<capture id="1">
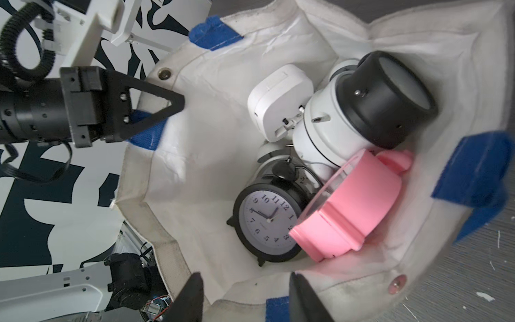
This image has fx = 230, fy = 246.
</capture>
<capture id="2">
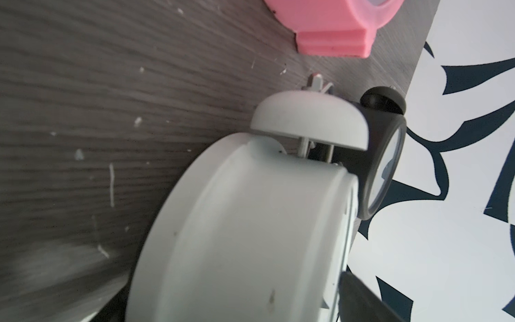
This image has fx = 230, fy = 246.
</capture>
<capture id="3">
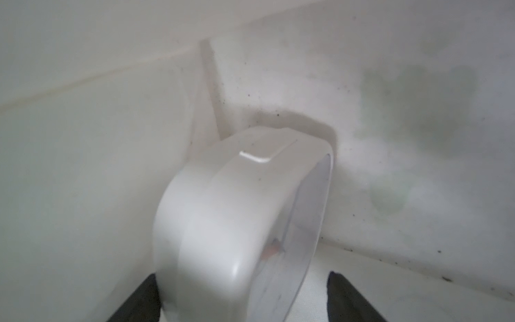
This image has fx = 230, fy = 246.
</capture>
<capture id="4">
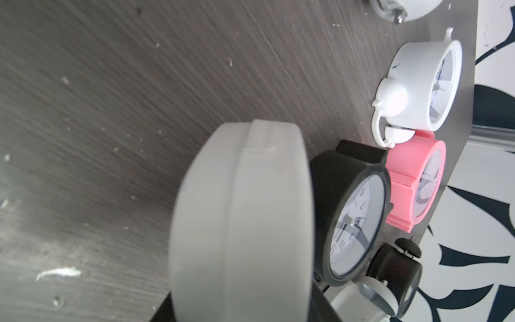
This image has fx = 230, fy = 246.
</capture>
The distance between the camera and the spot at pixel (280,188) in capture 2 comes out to three inches.
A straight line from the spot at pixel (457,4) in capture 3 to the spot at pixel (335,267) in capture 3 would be six inches long.
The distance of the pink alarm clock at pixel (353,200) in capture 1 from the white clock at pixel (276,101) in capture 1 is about five inches.
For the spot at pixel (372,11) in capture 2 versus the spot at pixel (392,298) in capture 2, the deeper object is the spot at pixel (392,298) in capture 2.
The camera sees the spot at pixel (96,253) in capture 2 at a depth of four inches.
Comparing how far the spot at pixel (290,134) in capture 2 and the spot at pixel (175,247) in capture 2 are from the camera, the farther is the spot at pixel (290,134) in capture 2.
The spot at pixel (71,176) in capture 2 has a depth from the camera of three inches.
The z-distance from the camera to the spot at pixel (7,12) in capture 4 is three inches.
